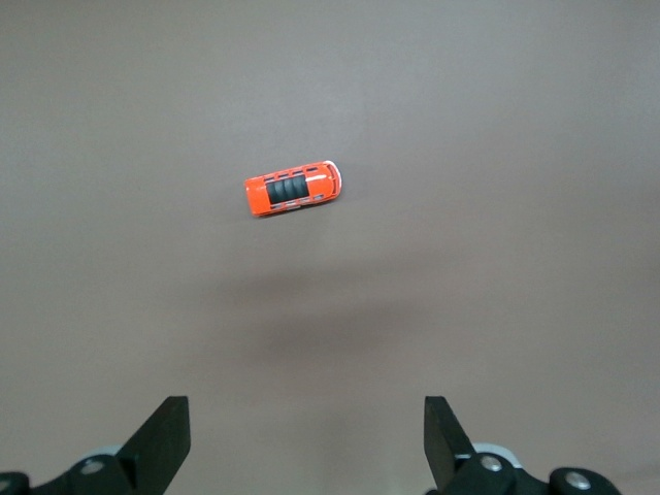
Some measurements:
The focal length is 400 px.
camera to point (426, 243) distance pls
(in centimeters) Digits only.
56.2
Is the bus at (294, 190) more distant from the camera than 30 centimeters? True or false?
True.
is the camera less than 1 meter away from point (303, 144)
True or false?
True.
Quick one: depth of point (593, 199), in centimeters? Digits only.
55.7
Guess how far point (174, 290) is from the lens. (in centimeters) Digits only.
56.6
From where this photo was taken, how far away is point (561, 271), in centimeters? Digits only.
57.5
